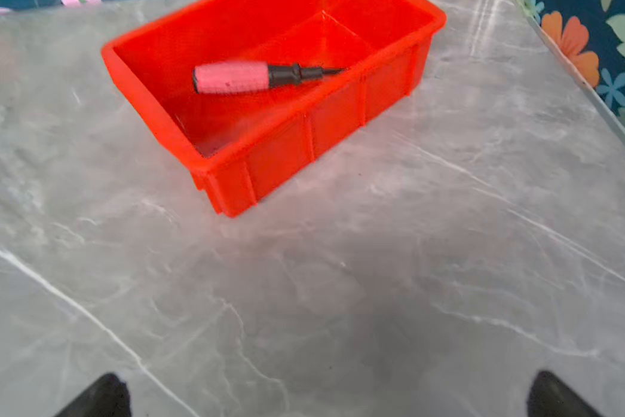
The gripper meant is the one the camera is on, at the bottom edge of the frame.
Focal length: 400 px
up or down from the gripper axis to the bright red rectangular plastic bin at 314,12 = up
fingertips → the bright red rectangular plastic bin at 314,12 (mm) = 319
